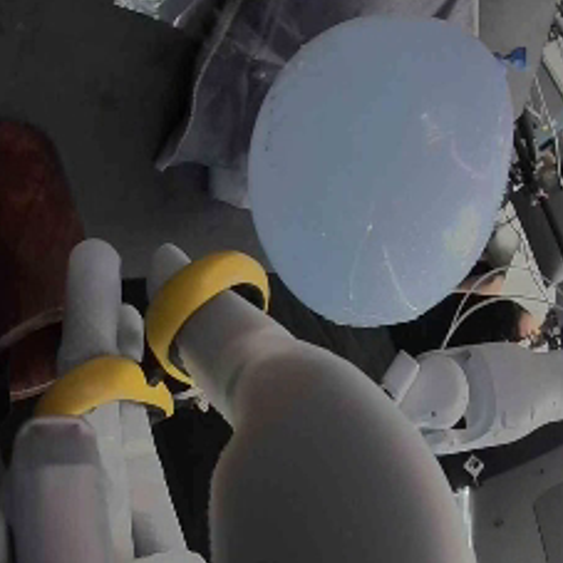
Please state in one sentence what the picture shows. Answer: The picture shows a pale robotic hand close to a smooth, rounded, light blue object in a cluttered workspace.
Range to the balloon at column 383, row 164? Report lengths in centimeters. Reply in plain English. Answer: The picture puts the balloon at column 383, row 164 at a depth of 18.5 cm.
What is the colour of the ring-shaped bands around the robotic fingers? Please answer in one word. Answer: Yellow
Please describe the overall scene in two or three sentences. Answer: A pale robotic hand with yellow bands around its fingers is in the foreground, beside a large, rounded, light blue object resembling a balloon. Another pale mechanical part appears at the right, near some thin cables. The background is cluttered, with dark fabric at the top and a reddish-brown shape at the left.
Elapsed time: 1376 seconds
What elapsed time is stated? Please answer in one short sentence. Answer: The stated elapsed time is 1376 seconds.
